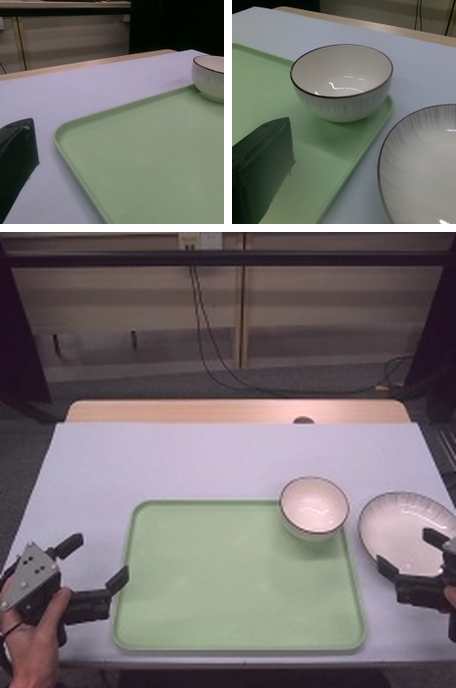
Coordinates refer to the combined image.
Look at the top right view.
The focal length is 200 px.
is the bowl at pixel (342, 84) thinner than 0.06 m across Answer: no
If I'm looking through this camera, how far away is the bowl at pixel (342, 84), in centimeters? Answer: Roughly 29 cm from the viewpoint.
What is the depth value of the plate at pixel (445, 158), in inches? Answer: It's roughly 8 in from the lens.
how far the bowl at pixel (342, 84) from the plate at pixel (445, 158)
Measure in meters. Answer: My estimate is 0.16 m.
